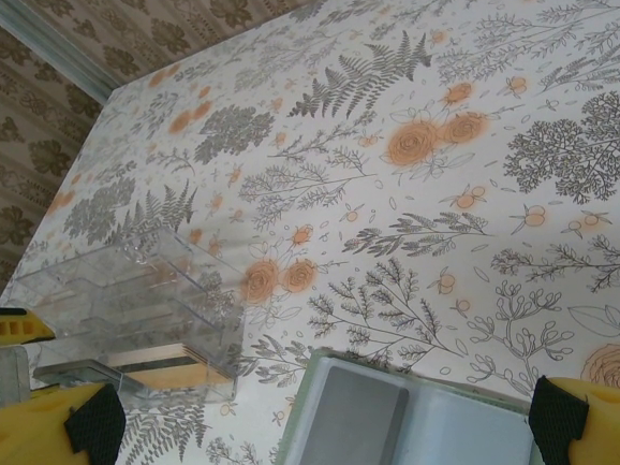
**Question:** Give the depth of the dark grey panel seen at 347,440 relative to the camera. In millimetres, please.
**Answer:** 243 millimetres.

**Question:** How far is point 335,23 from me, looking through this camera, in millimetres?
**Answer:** 497 millimetres.

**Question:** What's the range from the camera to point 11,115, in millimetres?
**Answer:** 722 millimetres.

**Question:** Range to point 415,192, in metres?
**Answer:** 0.317 metres.

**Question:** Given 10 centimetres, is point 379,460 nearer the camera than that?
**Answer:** No.

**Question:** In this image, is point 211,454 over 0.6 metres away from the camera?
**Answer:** No.

